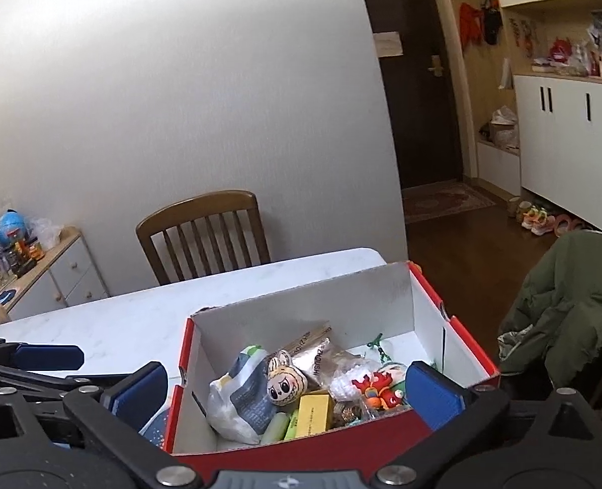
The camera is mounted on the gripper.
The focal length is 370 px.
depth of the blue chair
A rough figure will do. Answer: blue chair not visible
Give a pixel on a wooden chair, and its distance along the optical axis in m. Answer: (205, 237), 1.4 metres
